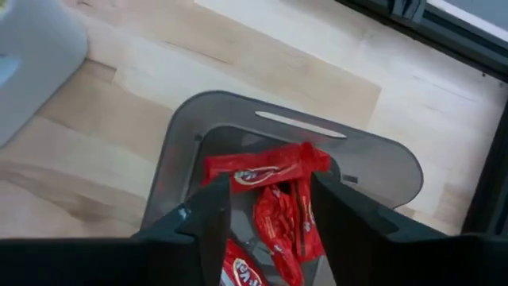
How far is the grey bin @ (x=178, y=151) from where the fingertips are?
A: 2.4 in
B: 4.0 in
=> A
